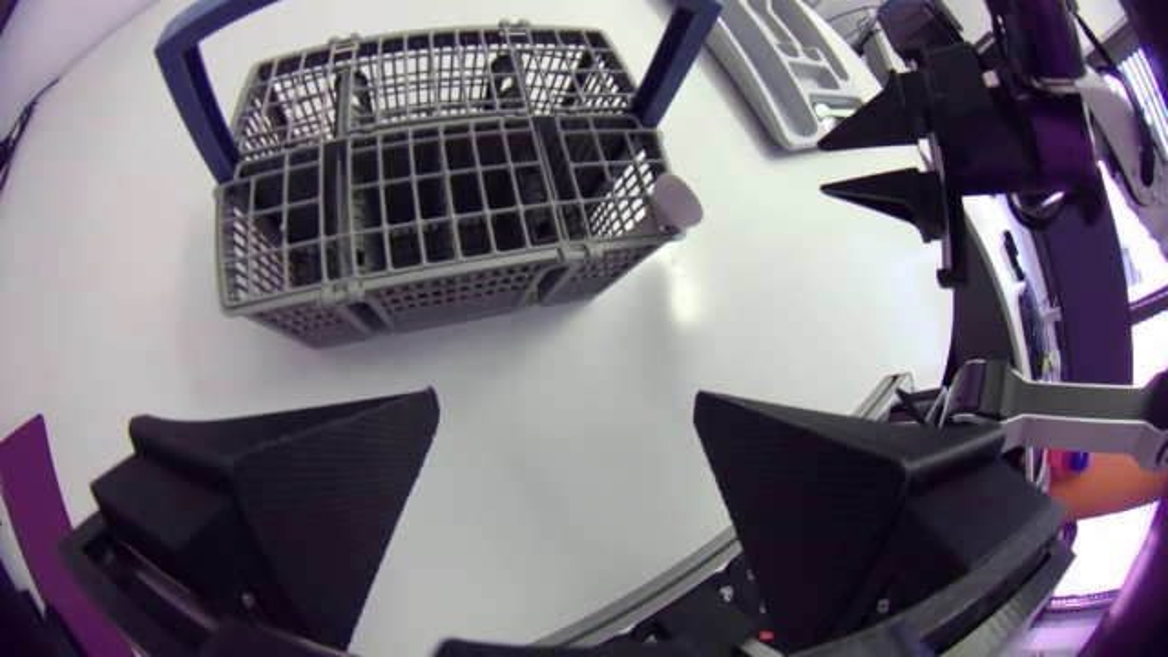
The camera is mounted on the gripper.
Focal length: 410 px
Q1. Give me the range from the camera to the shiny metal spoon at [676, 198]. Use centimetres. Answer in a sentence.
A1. The shiny metal spoon at [676, 198] appears at a camera distance of 17.2 cm.

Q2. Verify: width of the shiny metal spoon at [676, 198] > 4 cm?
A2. No.

